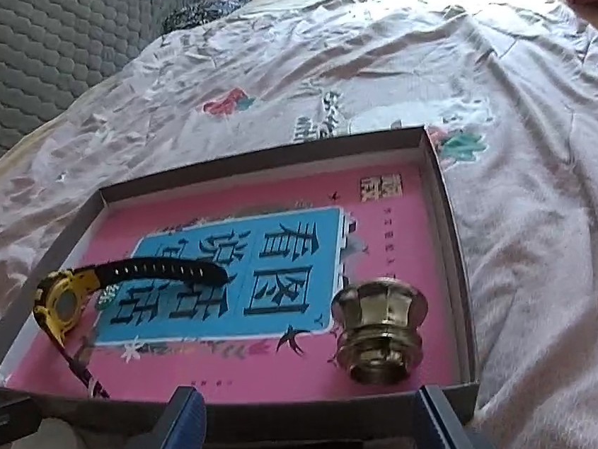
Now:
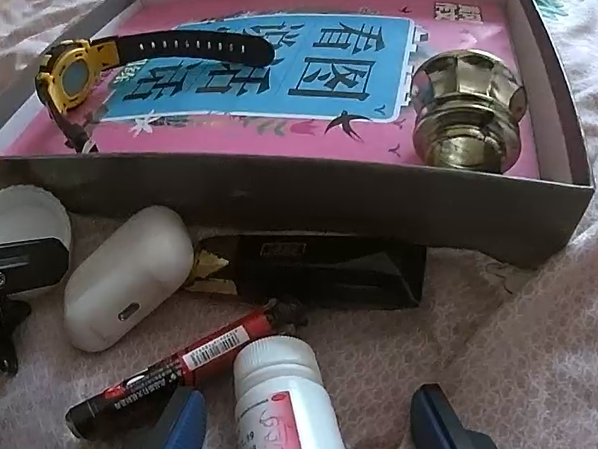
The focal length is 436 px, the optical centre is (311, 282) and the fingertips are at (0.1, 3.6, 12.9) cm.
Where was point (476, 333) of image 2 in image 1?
out of view
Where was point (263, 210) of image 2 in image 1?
[236, 433]
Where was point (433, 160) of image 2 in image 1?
[355, 376]
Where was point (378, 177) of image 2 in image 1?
[314, 408]
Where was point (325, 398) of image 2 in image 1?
out of view
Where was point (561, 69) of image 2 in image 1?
[460, 252]
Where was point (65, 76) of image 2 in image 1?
[57, 306]
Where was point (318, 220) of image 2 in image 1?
[279, 434]
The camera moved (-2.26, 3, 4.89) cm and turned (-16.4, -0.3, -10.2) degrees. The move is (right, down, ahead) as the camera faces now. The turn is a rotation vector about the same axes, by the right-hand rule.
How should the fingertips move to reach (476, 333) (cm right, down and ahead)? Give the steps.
Same point in image 1: out of view, so can't triangulate
Depth ≈ 12.7 cm
Right of the camera ≈ 5.1 cm
Down from the camera ≈ 1.6 cm
Offset = (right, down, depth) − fingertips = (5.1, 1.6, 12.7) − (0.1, 3.6, 12.9) = (5.0, -2.0, -0.2) cm
Between the fingers? no
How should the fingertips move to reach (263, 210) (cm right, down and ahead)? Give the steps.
Same point in image 1: (236, 433)
Lens distortion: too large to triangulate
Depth ≈ 14.4 cm
Right of the camera = (x − centre x) × depth / focal length = (263 − 311) × 14.4 / 436 = -1.6 cm
Down from the camera = (y − centre y) × depth / focal length = (210 − 282) × 14.4 / 436 = -2.4 cm
Offset = (right, down, depth) − fingertips = (-1.6, -2.4, 14.4) − (0.1, 3.6, 12.9) = (-1.7, -6.0, 1.5) cm
Between the fingers? no
